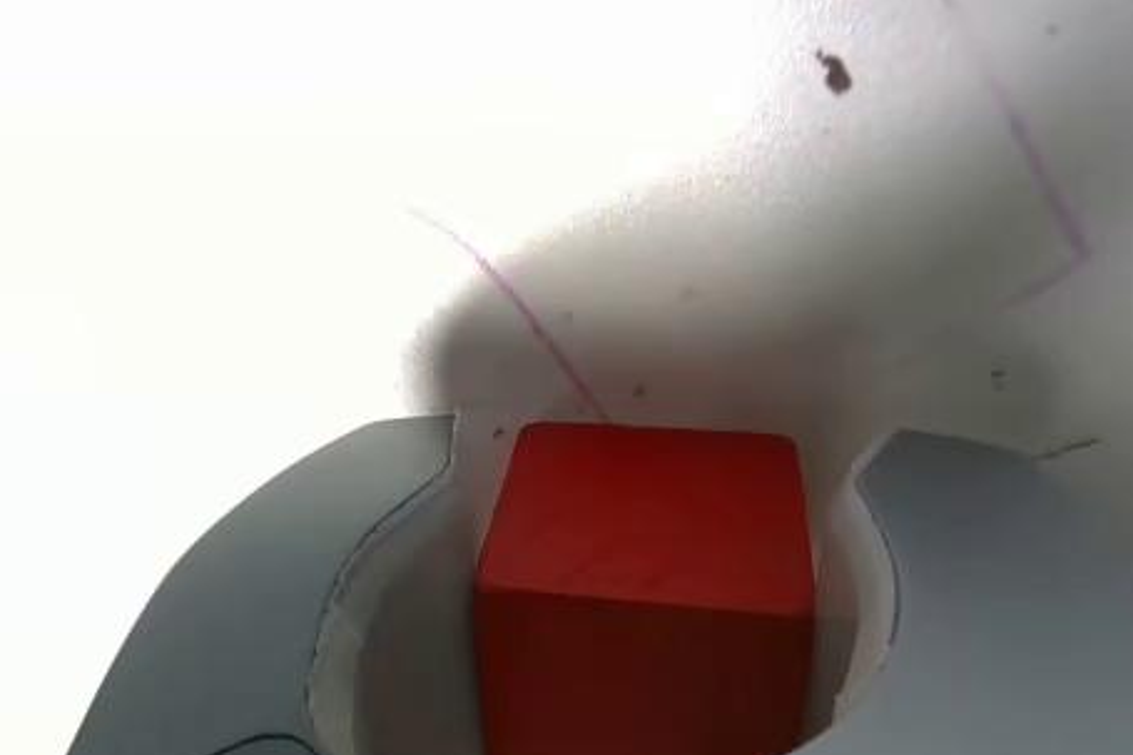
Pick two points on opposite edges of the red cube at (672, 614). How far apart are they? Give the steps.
True span: about 3.7 cm
Endpoints: (476, 614), (813, 614)
Span in the image = 813 - 476 = 337 px
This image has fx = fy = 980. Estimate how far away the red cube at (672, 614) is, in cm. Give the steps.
Depth = focal length * true span / span in the image = 980 * 3.7 / 337 = 10.8 cm
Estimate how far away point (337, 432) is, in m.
0.16
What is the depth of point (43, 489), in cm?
17.9
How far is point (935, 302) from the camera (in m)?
0.12
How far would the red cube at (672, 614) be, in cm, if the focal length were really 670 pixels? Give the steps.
Depth = focal length * true span / span in the image = 670 * 3.7 / 337 = 7.4 cm
